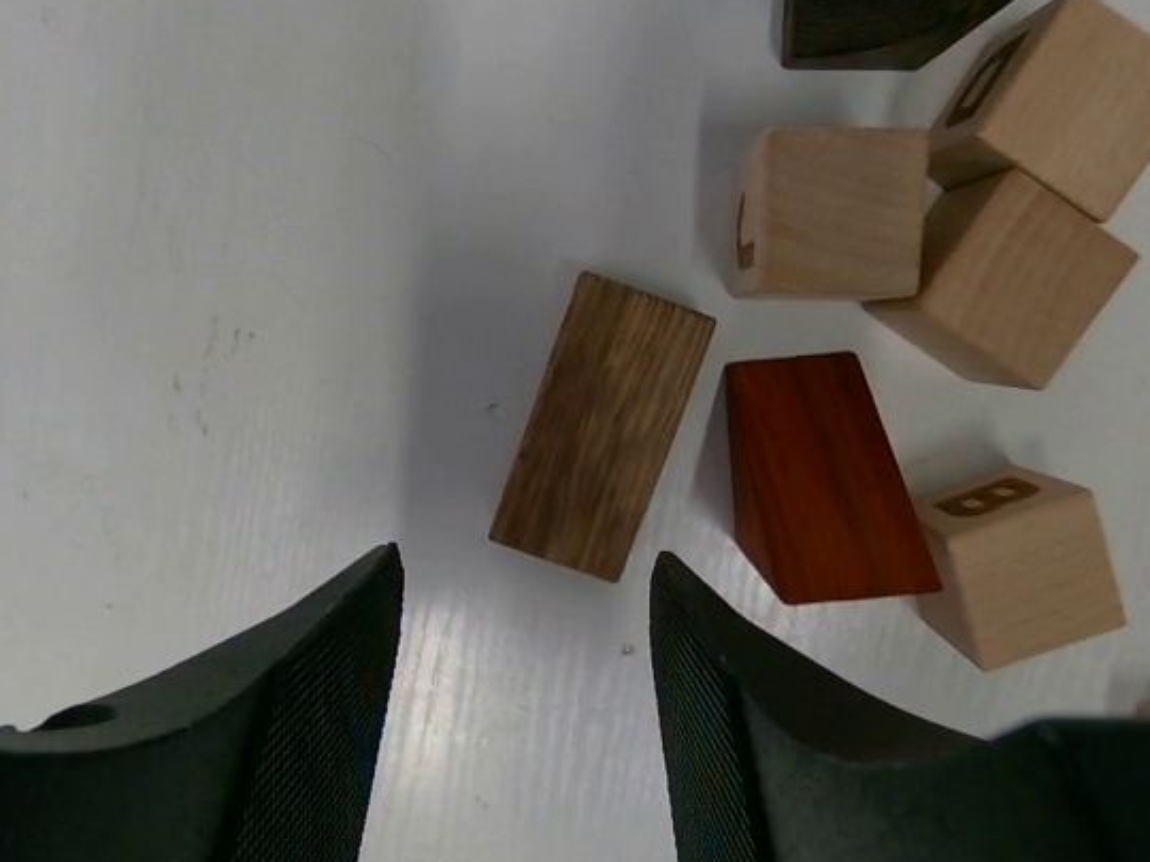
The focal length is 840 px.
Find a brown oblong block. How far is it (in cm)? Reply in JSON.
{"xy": [829, 533], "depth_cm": 15.8}
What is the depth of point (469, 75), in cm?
17.4
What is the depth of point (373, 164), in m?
0.177
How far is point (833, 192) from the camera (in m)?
0.149
